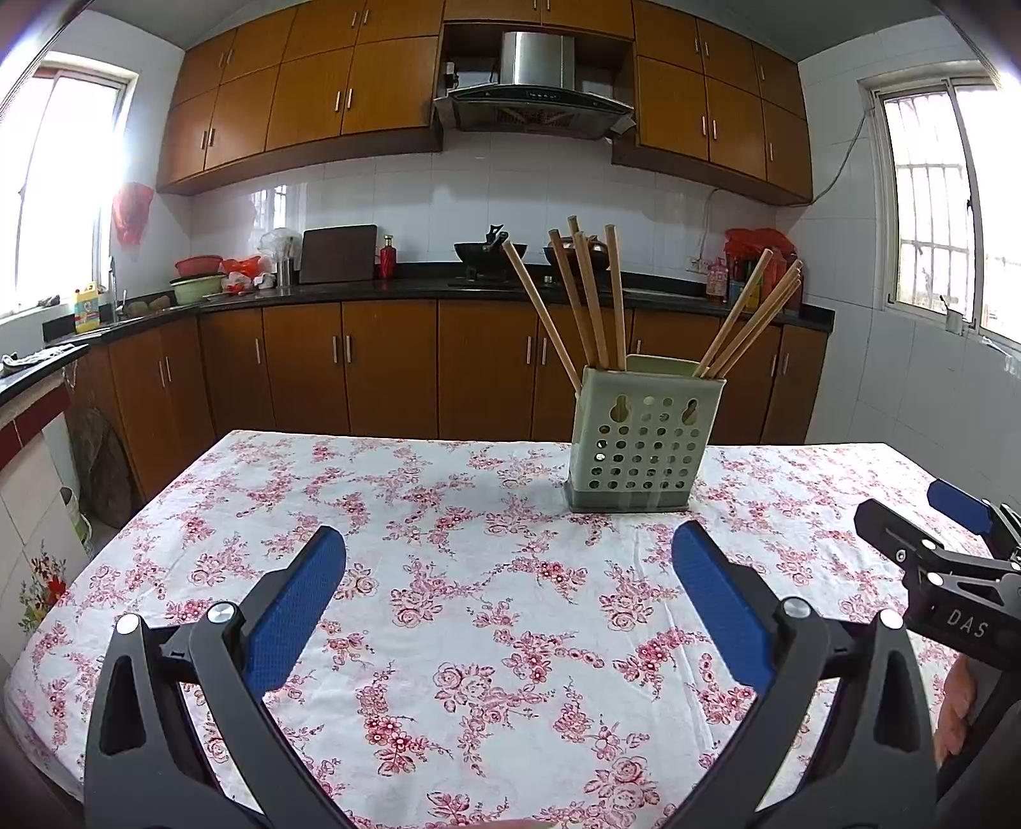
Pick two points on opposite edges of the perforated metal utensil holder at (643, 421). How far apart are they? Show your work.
True size ≈ 15.2 cm
Opposite edges: (634, 511), (655, 356)
Size in pixels = √((655 − 634)² + (511 − 356)²) = 156 px
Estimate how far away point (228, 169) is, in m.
1.316
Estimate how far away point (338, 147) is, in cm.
140.2
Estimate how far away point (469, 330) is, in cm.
142.7
